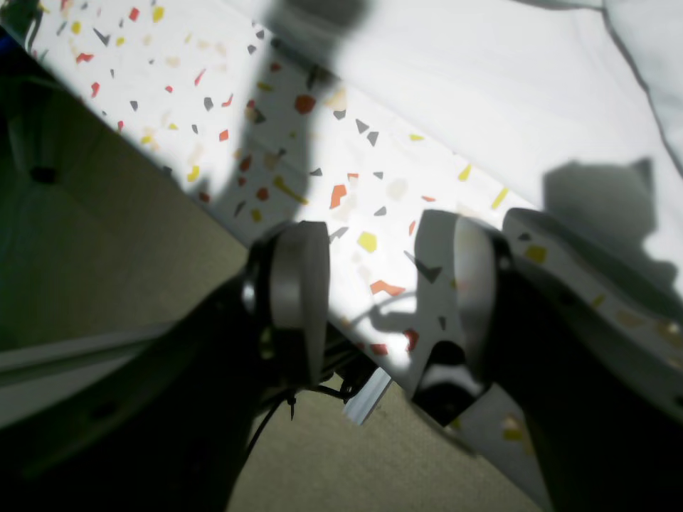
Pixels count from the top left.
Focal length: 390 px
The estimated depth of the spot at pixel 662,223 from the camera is 0.170 meters.
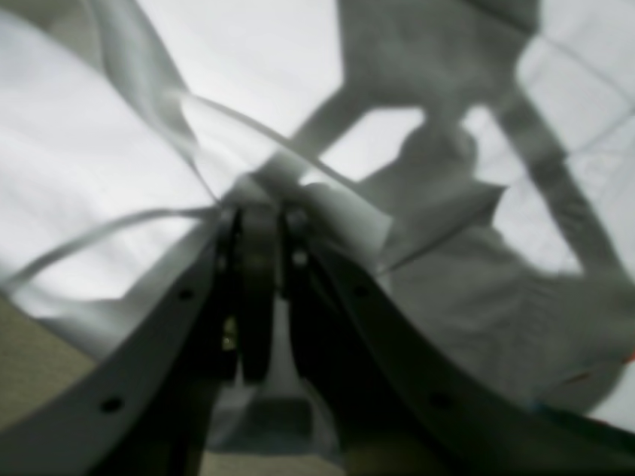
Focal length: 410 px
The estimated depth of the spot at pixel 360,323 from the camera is 0.075 meters.
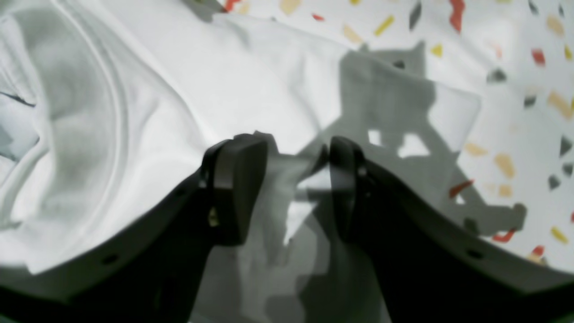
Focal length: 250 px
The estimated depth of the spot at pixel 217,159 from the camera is 0.083 meters.
